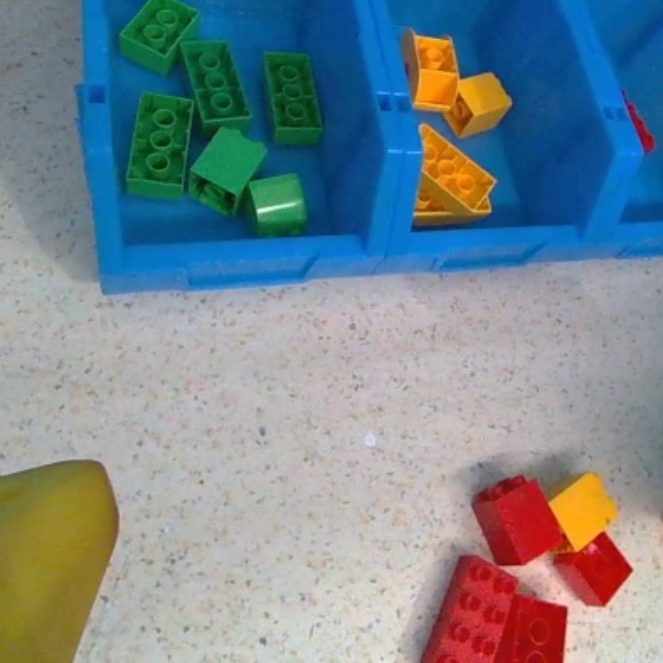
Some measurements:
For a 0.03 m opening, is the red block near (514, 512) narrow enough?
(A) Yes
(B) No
(B)

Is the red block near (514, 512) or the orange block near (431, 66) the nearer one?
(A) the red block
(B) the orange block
(A)

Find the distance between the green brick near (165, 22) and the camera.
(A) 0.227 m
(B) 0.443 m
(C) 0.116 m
(B)

